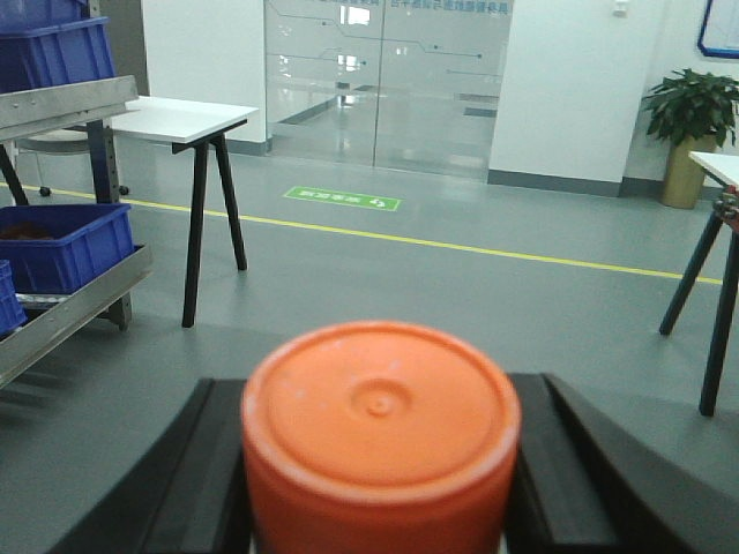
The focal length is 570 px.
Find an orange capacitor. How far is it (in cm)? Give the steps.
Location: (380, 428)
Edges: (243, 437), (520, 437)
Apparent size = 520 − 243 = 277 px
True size ≈ 4.0 cm
Distance = focal length × true size ÷ apparent size = 570 × 4.0 ÷ 277 = 8.2 cm
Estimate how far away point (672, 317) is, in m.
2.347
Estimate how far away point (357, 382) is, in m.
0.088
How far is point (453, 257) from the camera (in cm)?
298.0
